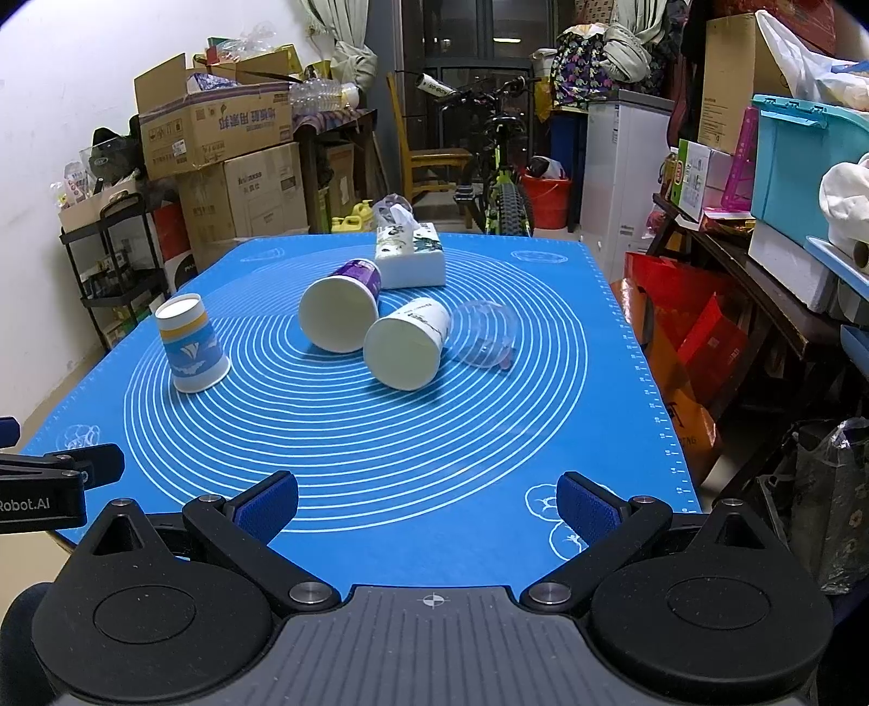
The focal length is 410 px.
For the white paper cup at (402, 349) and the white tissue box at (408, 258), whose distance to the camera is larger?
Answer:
the white tissue box
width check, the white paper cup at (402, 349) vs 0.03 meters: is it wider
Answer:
yes
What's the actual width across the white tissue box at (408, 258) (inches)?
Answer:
about 3.5 inches
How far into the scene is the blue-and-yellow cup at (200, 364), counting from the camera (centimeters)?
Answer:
about 35.9 centimeters
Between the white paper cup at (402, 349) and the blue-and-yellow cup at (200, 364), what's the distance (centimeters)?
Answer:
about 20.7 centimeters
